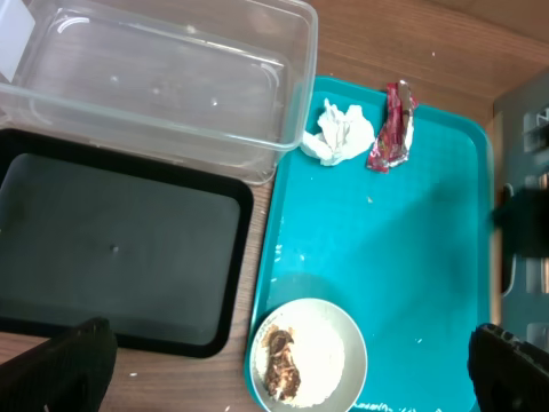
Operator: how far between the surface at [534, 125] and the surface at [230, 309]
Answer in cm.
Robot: I'd say 46.3 cm.
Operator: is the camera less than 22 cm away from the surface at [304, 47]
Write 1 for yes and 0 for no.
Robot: 0
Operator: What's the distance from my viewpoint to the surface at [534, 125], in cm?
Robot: Approximately 48.2 cm.
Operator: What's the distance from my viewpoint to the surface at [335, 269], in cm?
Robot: Looks like 44.1 cm.
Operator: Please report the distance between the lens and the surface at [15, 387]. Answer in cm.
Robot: I'd estimate 6.5 cm.
